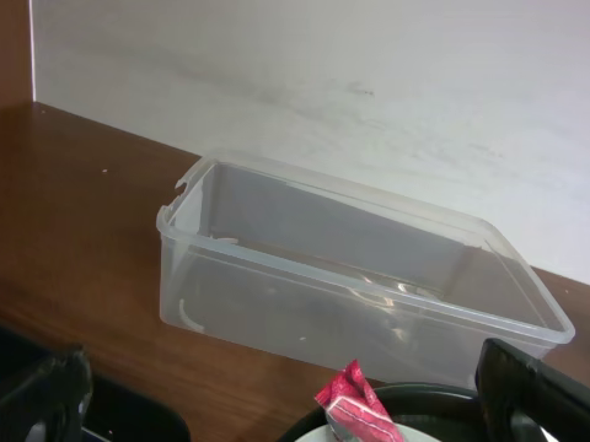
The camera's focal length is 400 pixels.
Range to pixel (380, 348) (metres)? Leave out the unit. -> 0.314
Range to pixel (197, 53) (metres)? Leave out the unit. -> 0.588
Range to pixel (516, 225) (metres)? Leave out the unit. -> 0.598
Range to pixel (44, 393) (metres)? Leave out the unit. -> 0.076
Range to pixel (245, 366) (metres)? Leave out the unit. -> 0.312
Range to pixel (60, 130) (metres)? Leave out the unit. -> 0.596
